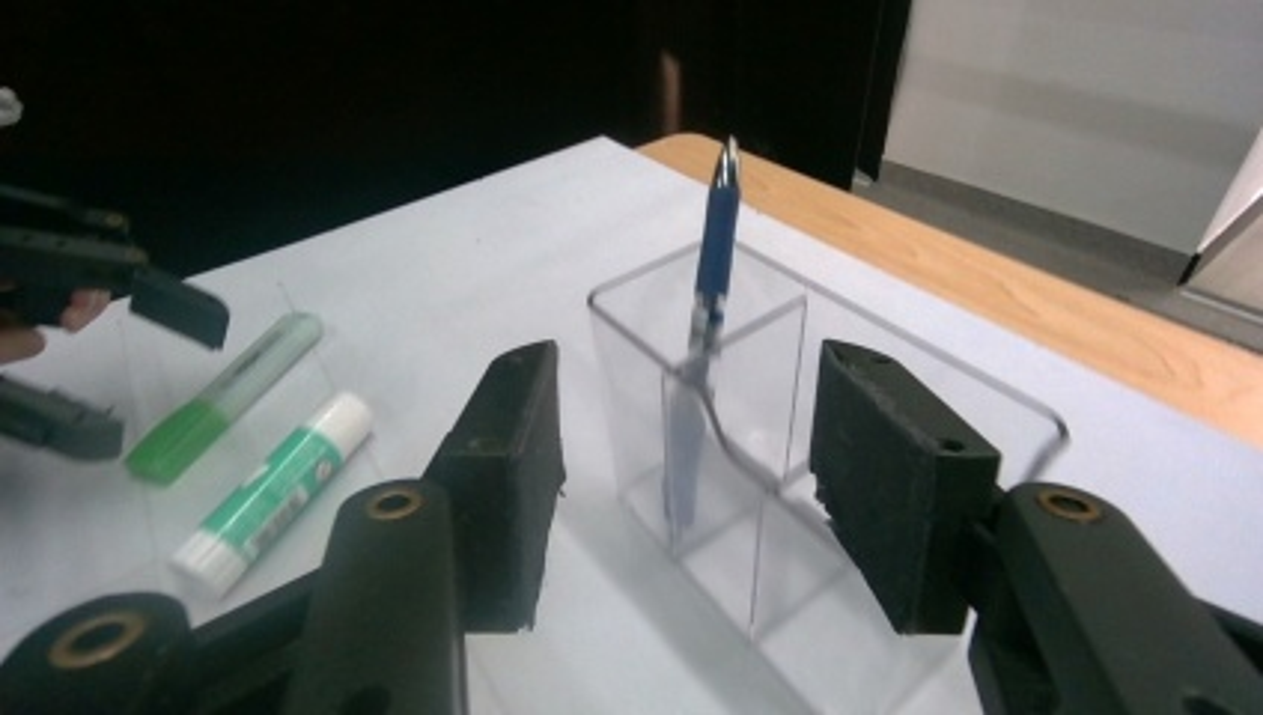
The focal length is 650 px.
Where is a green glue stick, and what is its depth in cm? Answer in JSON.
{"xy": [260, 507], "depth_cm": 25.6}
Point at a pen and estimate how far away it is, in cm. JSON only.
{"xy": [686, 421], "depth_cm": 18.6}
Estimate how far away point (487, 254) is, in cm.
43.9
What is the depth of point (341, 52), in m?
1.03
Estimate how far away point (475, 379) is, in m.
0.34
